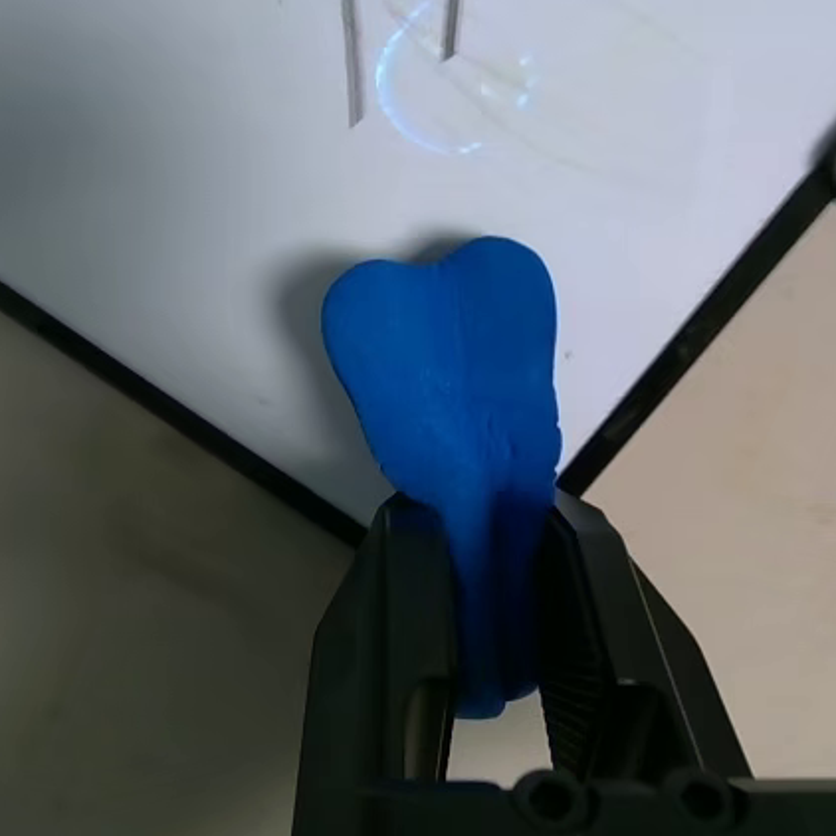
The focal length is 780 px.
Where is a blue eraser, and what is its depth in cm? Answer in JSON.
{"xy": [438, 349], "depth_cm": 11.6}
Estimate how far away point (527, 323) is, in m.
0.120
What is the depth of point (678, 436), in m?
0.151
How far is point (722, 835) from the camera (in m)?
0.065
